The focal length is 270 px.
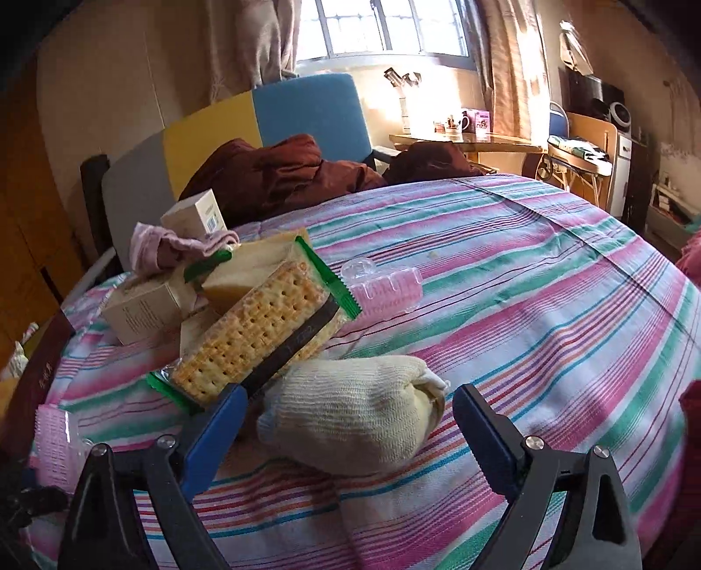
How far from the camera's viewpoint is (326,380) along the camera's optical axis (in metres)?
0.10

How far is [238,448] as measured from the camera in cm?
12.4

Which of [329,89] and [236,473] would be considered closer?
[236,473]

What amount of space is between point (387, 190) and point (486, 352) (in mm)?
348

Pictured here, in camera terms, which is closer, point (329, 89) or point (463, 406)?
point (463, 406)

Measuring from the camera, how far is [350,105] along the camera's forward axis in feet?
2.54

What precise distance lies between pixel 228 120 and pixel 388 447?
3.441ft

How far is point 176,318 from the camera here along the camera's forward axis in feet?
0.72

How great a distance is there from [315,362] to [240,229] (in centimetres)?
34.3

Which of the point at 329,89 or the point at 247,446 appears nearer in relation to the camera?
the point at 247,446

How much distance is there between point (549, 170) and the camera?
3.549ft

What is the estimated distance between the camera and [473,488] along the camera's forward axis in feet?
0.29

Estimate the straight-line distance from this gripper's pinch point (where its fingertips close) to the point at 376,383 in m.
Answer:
0.04

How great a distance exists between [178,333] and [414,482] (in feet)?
0.76

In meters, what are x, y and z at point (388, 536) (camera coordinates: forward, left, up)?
(0.077, -0.015, -0.090)

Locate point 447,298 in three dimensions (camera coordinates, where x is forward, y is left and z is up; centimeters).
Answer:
(19.5, -7.3, 0.7)

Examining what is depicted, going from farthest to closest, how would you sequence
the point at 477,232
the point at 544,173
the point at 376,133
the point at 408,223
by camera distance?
the point at 544,173 > the point at 376,133 > the point at 408,223 > the point at 477,232

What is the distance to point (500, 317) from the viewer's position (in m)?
0.17

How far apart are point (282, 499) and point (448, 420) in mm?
90

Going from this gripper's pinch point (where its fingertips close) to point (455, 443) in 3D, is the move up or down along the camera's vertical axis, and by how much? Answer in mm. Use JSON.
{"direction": "down", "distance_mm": 28}

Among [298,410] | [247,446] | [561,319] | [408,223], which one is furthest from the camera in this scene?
[408,223]

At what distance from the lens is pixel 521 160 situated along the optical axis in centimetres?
84.1

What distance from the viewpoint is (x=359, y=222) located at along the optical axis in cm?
32.7

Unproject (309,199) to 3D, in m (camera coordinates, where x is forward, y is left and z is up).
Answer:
(0.396, 0.063, 0.170)

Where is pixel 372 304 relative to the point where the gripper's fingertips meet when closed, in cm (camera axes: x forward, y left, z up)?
(5.0, -1.4, 3.9)

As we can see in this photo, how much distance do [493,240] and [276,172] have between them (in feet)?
1.01

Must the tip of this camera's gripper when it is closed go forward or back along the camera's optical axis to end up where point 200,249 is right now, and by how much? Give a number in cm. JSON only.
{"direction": "forward", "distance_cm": 5.6}
